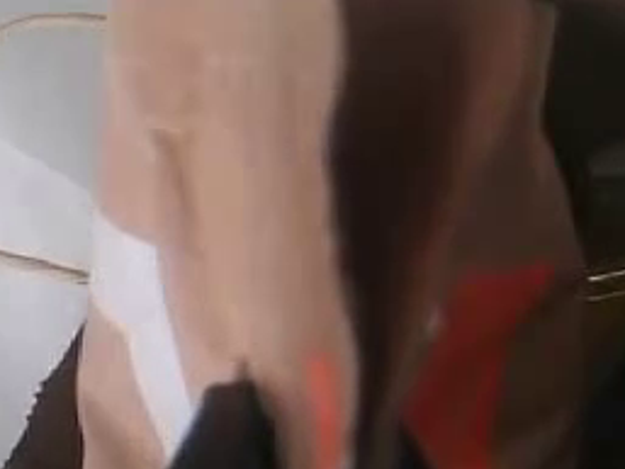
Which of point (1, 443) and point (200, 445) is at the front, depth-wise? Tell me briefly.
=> Of point (1, 443) and point (200, 445), the lower depth value goes to point (200, 445).
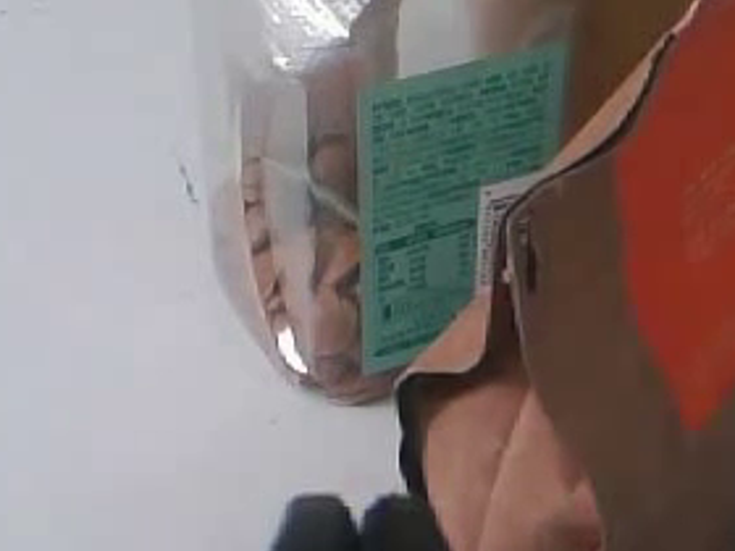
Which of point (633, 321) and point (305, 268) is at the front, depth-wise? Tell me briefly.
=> Of point (633, 321) and point (305, 268), the lower depth value goes to point (633, 321).
